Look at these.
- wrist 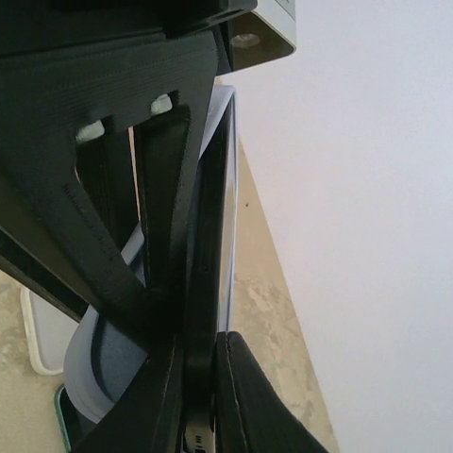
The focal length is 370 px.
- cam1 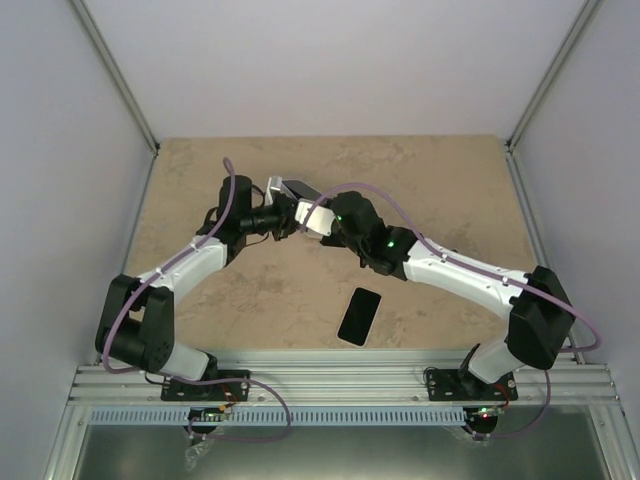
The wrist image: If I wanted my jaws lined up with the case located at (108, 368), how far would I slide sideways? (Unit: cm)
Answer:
2.2 to the left
